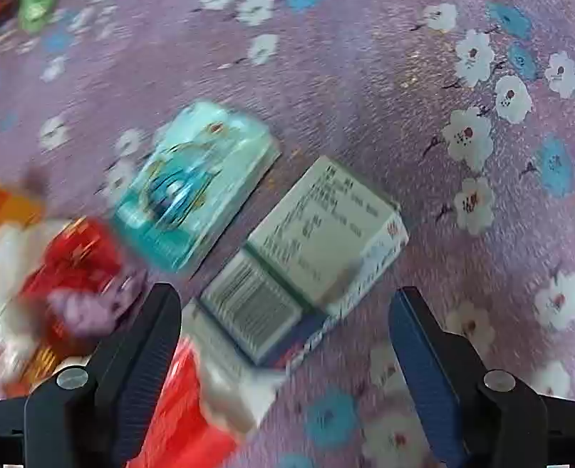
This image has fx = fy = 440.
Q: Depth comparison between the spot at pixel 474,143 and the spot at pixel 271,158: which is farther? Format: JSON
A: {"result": "spot at pixel 271,158"}
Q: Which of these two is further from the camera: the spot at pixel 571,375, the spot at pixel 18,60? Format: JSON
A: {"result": "spot at pixel 18,60"}
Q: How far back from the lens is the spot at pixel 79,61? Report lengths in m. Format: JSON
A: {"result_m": 0.299}
